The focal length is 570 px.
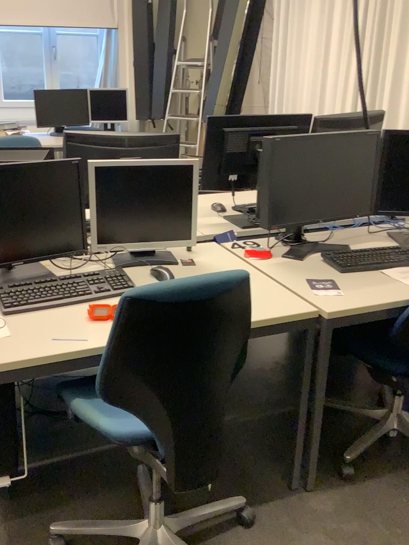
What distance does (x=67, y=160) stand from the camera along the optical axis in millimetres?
2094

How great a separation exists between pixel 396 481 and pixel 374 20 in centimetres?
264

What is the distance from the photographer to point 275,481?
7.10ft

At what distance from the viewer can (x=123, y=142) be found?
2.77 m

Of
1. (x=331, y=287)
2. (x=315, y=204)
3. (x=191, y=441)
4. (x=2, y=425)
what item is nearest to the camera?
(x=191, y=441)

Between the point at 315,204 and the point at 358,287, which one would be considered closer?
the point at 358,287

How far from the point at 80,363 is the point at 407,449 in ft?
4.77

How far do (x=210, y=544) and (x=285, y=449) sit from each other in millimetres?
594

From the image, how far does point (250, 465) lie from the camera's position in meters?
2.24

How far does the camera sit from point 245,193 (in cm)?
301

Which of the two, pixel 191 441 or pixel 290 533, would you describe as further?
pixel 290 533

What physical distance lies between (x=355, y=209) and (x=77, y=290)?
1.28m

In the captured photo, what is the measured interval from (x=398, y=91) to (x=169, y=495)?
259 cm

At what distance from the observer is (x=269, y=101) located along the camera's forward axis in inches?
185

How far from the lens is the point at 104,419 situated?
1.54 m

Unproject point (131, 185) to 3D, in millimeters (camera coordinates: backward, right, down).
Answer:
(-2167, -275, -330)

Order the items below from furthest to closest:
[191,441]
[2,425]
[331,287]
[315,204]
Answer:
1. [315,204]
2. [331,287]
3. [2,425]
4. [191,441]

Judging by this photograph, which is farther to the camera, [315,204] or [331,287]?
[315,204]

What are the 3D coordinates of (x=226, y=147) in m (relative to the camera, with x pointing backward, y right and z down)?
(-2.80, 0.11, -0.61)

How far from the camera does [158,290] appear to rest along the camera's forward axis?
51.2 inches

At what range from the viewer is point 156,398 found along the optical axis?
1.38 metres

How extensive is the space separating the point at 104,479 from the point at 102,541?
0.30 meters

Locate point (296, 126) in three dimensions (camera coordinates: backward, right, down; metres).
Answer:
(-2.88, 0.46, -0.73)
